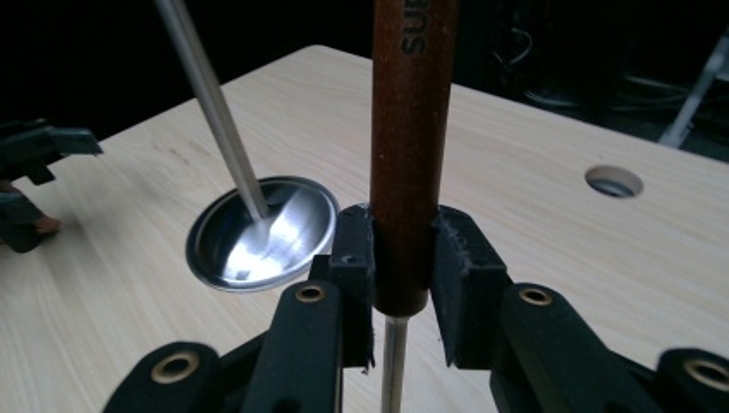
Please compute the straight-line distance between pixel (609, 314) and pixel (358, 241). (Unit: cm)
25.9 centimetres.
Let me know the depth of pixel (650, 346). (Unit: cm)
24.1 centimetres.
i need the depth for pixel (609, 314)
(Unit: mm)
260 millimetres.
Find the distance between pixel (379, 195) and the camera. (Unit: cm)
8.9 centimetres.
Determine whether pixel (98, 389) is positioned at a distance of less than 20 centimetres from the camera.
No.
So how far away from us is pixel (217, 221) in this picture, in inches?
14.4 inches.
